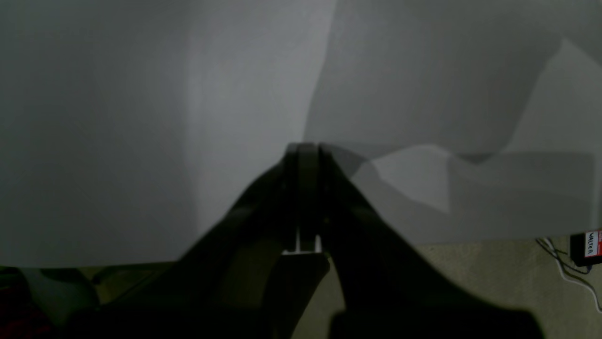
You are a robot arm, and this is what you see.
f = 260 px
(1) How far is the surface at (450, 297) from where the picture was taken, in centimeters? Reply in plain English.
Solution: Around 5.2 cm.
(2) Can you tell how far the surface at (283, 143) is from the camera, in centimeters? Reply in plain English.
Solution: The surface at (283, 143) sits about 12.9 cm away.
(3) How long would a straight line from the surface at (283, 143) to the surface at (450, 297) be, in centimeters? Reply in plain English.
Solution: Close to 9.6 cm.
